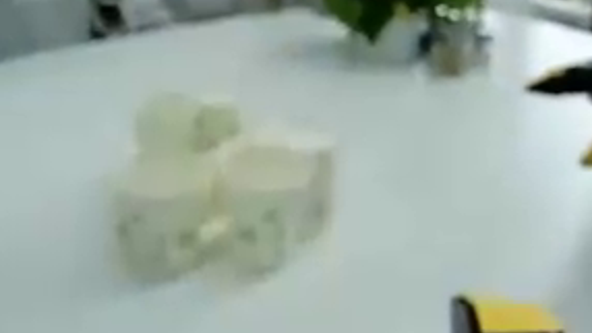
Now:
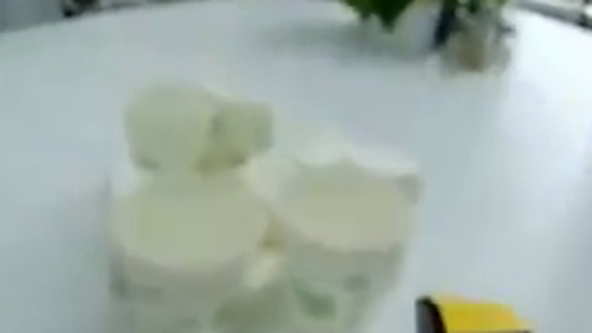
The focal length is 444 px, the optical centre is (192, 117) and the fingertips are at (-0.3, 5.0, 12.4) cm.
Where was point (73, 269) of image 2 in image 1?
[85, 255]
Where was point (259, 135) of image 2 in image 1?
[230, 126]
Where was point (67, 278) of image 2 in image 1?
[80, 262]
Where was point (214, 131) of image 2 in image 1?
[197, 124]
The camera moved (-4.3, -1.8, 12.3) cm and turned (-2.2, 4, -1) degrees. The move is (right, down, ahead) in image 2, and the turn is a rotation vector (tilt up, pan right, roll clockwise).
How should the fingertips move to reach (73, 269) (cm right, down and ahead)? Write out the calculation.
In image 1: (85, 255)
Lens distortion: too large to triangulate
Depth ≈ 28.0 cm
Right of the camera ≈ -8.0 cm
Down from the camera ≈ 10.3 cm
From the fingertips = (right, down, depth) − fingertips = (-8.0, 10.3, 28.0) − (-0.3, 5.0, 12.4) = (-7.7, 5.3, 15.6) cm
Is that point where the fingertips would close? no
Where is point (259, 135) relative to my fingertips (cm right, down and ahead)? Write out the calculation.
In image 1: (230, 126)
Lens distortion: small
With the camera's turn undone = (230, 126) rotated by (2.2, -4, 1) degrees = (199, 109)
Disparity in x = 199 − 259 = -60 px
Pixels from centre = 199 − 192 = 7 px
Depth = (focal length × move right − pixels from centre × move ahead) / disparity = (444 × (-4.3) − 7 × 12.3) / (-60) = (-1909.2 − 86.1) / (-60) = -1995.3 / (-60) = 33.3 cm
Right of the camera = (x − centre x) × depth / focal length = (259 − 192) × 33.3 / 444 = 5.0 cm
Down from the camera = (y − centre y) × depth / focal length = (135 − 117) × 33.3 / 444 = 1.3 cm
From the fingertips = (right, down, depth) − fingertips = (5.0, 1.3, 33.3) − (-0.3, 5.0, 12.4) = (5.3, -3.7, 20.9) cm
Is that point where the fingertips would close? no
